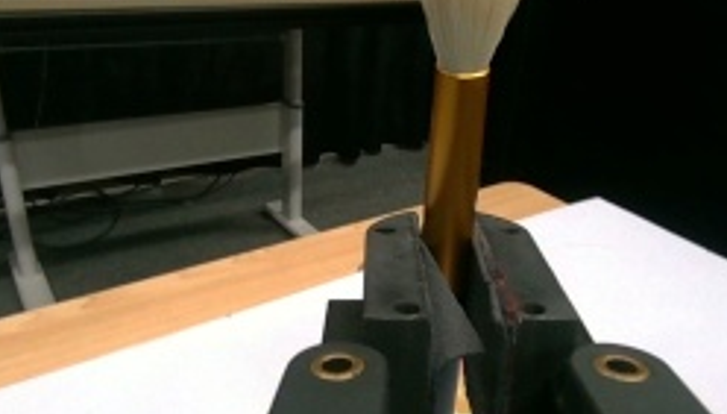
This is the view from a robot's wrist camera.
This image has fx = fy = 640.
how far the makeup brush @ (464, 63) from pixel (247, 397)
30.6 cm.
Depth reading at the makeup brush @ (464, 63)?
9.0 cm.
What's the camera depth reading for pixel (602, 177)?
140.8 cm.
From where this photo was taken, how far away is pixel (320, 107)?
230.9 cm.
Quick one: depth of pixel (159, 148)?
171.8 cm.
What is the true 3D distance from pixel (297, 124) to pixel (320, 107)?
47.5 cm.
